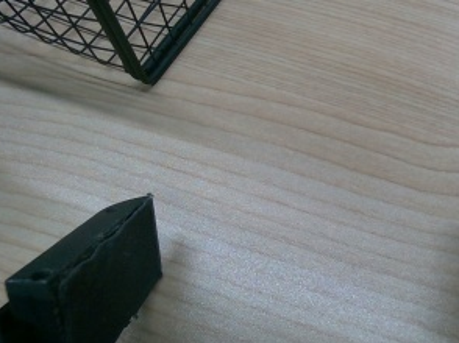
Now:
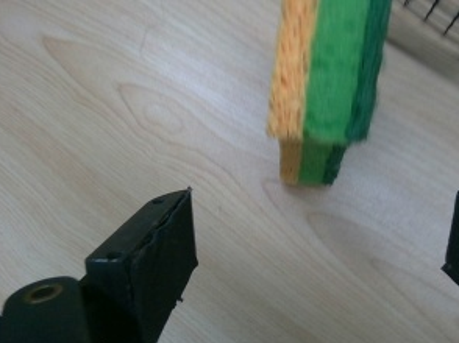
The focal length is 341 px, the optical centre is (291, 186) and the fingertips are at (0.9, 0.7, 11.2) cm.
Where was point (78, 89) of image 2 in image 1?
out of view
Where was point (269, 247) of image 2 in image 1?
out of view
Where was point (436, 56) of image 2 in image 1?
[95, 88]
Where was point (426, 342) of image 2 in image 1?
out of view
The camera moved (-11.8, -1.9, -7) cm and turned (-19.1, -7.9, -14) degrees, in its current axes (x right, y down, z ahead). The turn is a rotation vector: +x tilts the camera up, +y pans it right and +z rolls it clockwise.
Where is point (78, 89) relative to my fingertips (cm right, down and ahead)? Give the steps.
In image 1: out of view, so can't triangulate
Depth ≈ 19.0 cm
Right of the camera ≈ -12.0 cm
Down from the camera ≈ -5.5 cm
From the fingertips = (right, down, depth) - fingertips = (-12.0, -5.5, 19.0) - (0.9, 0.7, 11.2) = (-12.9, -6.2, 7.8) cm
Between the fingers? no
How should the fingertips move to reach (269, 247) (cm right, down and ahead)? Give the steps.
In image 1: out of view, so can't triangulate
Depth ≈ 17.3 cm
Right of the camera = (x - centre x) · depth / focal length = (269 - 291) · 17.3 / 341 = -1.1 cm
Down from the camera = (y - centre y) · depth / focal length = (247 - 186) · 17.3 / 341 = 3.1 cm
From the fingertips = (right, down, depth) - fingertips = (-1.1, 3.1, 17.3) - (0.9, 0.7, 11.2) = (-2.0, 2.4, 6.1) cm
Between the fingers? no
